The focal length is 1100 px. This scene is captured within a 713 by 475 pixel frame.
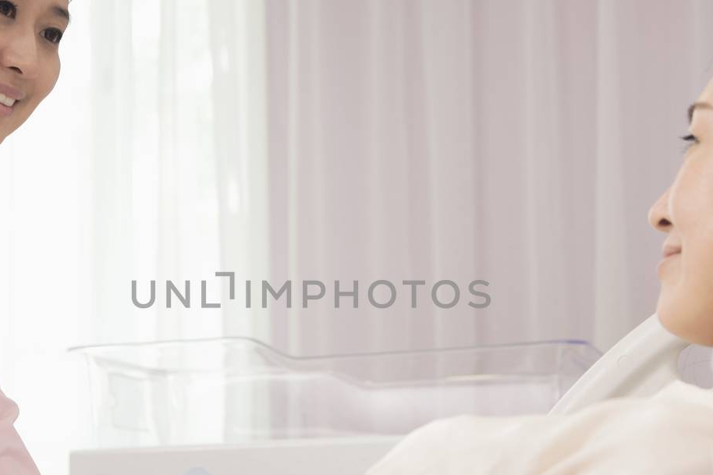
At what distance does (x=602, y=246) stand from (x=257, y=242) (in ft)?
2.63

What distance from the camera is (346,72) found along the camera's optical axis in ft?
8.77

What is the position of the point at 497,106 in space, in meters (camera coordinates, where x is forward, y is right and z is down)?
(2.62, 0.33, -0.31)

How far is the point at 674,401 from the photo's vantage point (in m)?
0.61

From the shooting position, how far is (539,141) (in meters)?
2.56

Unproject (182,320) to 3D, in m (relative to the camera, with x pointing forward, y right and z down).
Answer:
(2.65, -0.42, 0.20)

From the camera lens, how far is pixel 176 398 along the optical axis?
70.2 inches

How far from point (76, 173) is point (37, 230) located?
0.17m

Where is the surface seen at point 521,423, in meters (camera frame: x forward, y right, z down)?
(0.62, 0.09, 0.10)

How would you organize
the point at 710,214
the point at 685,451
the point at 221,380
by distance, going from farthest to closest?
1. the point at 221,380
2. the point at 710,214
3. the point at 685,451

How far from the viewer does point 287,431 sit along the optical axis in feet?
5.70

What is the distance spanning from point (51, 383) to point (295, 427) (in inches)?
45.9

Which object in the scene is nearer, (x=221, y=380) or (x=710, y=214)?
(x=710, y=214)

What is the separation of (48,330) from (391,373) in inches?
48.5

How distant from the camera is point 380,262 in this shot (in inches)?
102

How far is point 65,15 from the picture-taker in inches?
54.1

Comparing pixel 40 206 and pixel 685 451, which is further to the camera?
pixel 40 206

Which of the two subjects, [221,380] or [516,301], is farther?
[516,301]

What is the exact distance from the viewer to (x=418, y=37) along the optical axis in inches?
105

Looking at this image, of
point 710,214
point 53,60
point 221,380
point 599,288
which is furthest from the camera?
point 599,288

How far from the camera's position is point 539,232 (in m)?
2.55

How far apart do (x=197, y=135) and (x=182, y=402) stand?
105cm

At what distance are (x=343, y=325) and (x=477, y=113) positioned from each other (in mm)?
588
